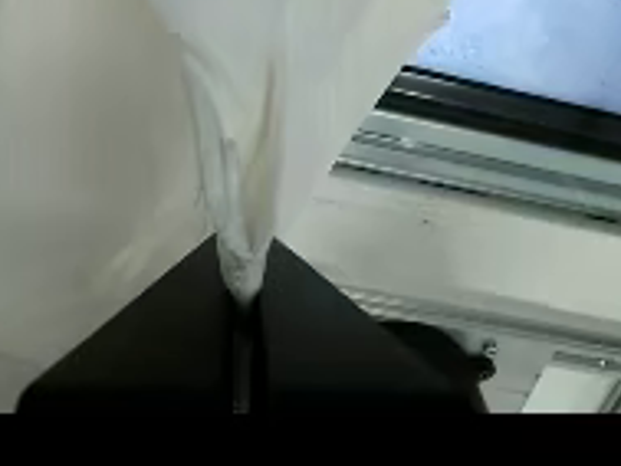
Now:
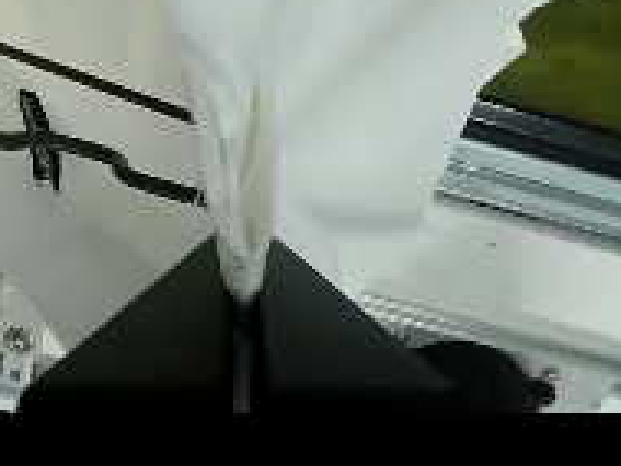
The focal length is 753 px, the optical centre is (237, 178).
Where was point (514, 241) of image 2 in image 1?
[446, 215]
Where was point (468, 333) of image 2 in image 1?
[410, 313]
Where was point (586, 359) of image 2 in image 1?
[525, 330]
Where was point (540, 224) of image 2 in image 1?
[471, 196]
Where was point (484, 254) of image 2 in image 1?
[417, 230]
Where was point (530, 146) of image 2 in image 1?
[457, 115]
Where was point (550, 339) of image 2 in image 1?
[488, 313]
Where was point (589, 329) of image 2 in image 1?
[527, 300]
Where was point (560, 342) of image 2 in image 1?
[498, 315]
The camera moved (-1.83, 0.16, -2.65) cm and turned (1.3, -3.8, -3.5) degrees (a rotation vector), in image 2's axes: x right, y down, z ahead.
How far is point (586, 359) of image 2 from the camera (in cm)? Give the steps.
Match in image 1: (525, 330)
Lens distortion: small
Without the rotation = (525, 330) rotated by (-1.3, 3.8, 3.5) degrees = (575, 372)
Disparity in y = 372 − 359 = 13 px
Pixels from centre = 372 − 178 = 194 px
Depth = (focal length × move down − pixels from centre × move ahead) / disparity = (753 × 0.16 − 194 × (-2.65)) / 13 = (120.48 − (-514.1)) / 13 = 634.58 / 13 = 48.8 cm
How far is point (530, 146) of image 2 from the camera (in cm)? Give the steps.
Match in image 1: (457, 115)
Lens distortion: small
Without the rotation = (457, 115) rotated by (-1.3, 3.8, 3.5) degrees = (515, 146)
Disparity in x = 515 − 530 = -15 px
Pixels from centre = 515 − 237 = 278 px
Depth = (focal length × move right − pixels from centre × move ahead) / disparity = (753 × (-1.83) − 278 × (-2.65)) / (-15) = (-1377.99 − (-736.7)) / (-15) = -641.29 / (-15) = 42.8 cm
